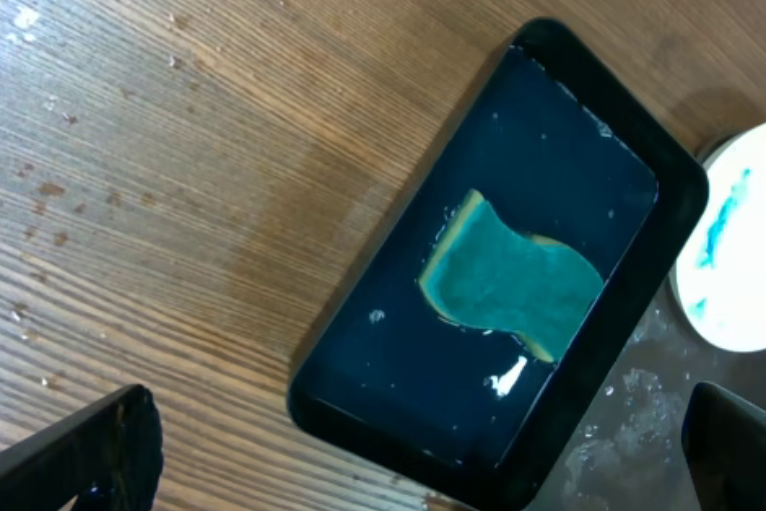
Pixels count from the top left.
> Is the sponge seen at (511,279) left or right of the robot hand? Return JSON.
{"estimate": "right"}
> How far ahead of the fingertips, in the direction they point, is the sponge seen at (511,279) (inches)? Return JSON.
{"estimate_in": 8.1}
